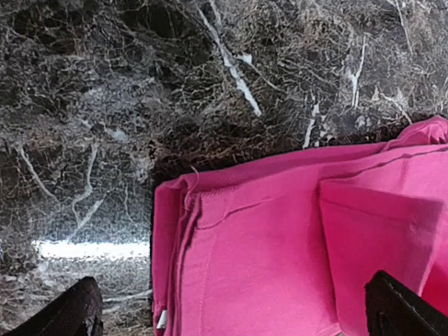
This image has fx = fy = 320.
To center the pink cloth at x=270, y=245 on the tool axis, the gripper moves 2.8 cm to the right and 7.4 cm down.
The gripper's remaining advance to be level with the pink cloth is 9.8 cm.
